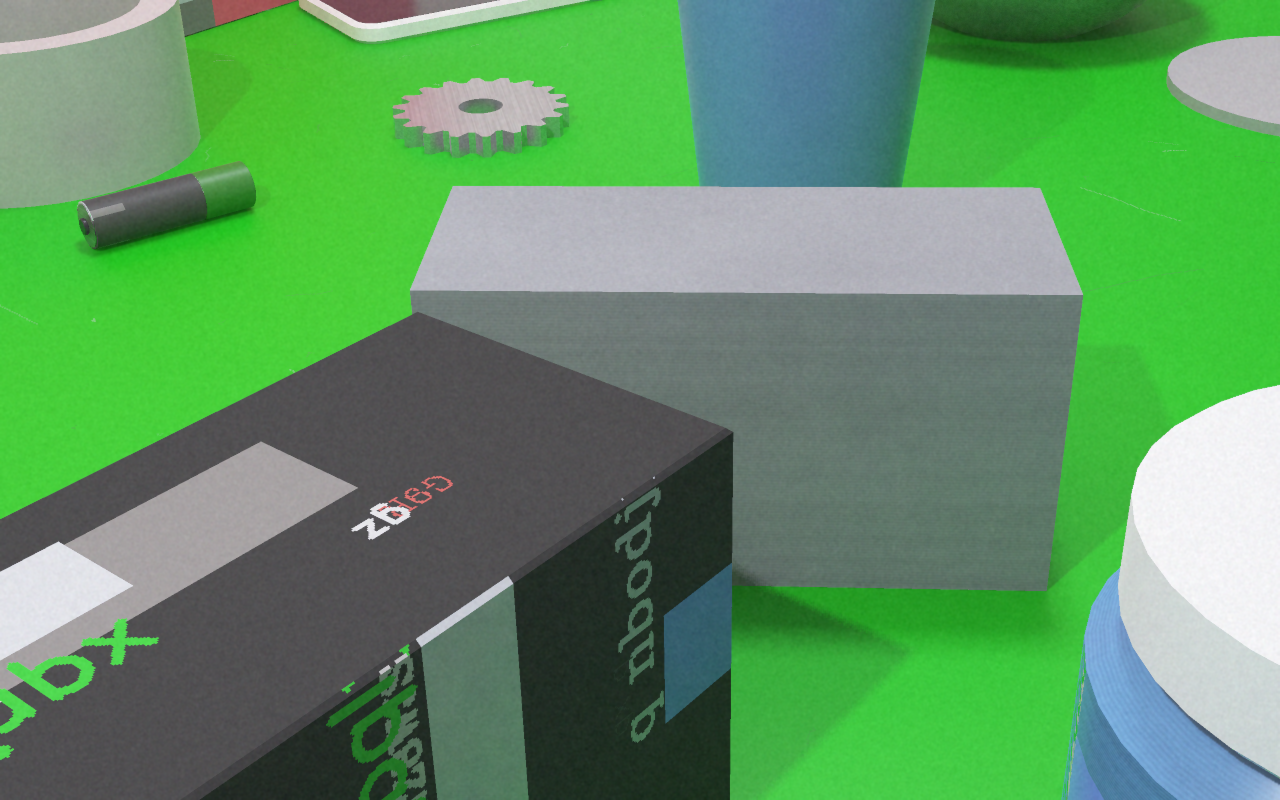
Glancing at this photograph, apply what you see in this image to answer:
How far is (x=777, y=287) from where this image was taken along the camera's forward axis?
0.975ft

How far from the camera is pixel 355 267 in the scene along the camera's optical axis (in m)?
0.463

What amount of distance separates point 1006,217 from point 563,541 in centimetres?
14.8

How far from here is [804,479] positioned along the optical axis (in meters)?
0.314

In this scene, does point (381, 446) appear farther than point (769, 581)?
No

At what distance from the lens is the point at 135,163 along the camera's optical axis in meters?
0.518

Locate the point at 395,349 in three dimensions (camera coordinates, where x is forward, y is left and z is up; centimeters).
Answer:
(25.9, 3.8, 0.8)

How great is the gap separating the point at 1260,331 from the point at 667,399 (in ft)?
0.620

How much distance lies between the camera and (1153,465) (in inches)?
6.49

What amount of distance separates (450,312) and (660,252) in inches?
1.64

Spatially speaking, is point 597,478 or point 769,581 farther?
point 769,581

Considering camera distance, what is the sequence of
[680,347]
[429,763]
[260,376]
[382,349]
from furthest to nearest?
[260,376]
[680,347]
[382,349]
[429,763]

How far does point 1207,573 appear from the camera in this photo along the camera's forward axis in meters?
0.148

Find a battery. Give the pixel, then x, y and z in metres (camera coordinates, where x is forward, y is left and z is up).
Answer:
(166,204), at (0.480, 0.138, 0.057)

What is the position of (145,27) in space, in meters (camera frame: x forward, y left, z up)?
(0.509, 0.153, 0.115)

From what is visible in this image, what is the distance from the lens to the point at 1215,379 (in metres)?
0.397

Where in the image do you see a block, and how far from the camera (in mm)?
(809, 354), 301 mm

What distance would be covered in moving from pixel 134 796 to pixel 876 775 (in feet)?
0.471

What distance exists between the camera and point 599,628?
224 mm
